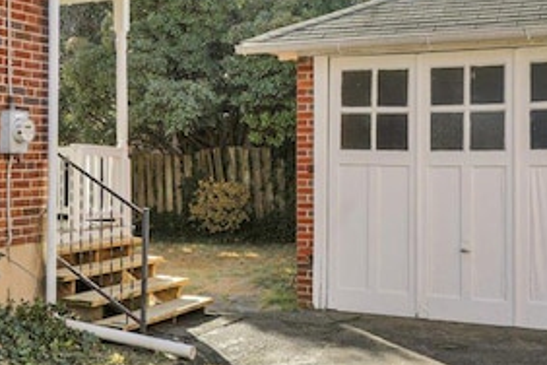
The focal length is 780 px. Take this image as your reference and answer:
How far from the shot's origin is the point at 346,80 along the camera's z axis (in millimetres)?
7604

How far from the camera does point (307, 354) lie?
20.0 feet

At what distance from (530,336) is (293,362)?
2.18m

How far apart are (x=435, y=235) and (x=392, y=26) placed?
1.96 metres

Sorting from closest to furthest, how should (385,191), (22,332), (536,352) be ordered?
(22,332), (536,352), (385,191)

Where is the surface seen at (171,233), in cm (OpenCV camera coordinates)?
(-173, 87, 1309)

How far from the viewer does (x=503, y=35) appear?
6829 millimetres

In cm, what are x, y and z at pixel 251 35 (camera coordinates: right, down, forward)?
(-36, -233, 1235)

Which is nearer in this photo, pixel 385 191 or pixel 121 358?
pixel 121 358

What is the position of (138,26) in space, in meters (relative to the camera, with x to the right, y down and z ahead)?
(-2.23, -2.59, 12.63)

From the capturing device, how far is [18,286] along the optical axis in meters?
5.43

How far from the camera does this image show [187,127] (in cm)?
1238

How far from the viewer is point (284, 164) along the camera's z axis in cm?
1245

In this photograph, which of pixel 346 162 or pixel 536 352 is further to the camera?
pixel 346 162

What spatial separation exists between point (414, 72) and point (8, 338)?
4340mm

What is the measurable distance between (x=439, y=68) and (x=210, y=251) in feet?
17.6

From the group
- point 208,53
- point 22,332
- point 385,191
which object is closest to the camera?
point 22,332

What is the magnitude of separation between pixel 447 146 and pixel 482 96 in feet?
1.75

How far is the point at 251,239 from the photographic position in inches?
494

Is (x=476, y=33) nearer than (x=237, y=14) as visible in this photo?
Yes

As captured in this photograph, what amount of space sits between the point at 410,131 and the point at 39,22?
3.56 meters

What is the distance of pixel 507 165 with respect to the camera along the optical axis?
717 cm

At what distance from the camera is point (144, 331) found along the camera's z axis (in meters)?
6.08
